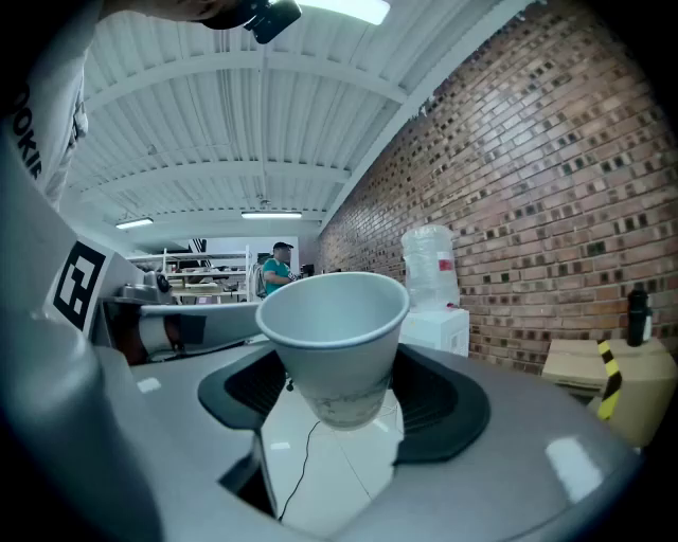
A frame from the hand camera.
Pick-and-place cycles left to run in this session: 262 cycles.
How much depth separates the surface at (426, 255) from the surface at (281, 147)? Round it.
104cm

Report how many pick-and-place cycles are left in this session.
262 cycles

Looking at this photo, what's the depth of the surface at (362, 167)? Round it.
190cm

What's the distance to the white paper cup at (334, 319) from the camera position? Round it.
10cm

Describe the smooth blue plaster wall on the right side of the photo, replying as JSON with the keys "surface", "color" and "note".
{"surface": "brick", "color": "reddish brown with darker bricks", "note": "The wall on the right is not smooth blue plaster; it is brick."}

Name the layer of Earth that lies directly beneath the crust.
The mantle

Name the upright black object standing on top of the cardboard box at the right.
It looks like a black bottle.

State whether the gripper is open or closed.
The gripper is partly open, with its jaws on either side of a cup.

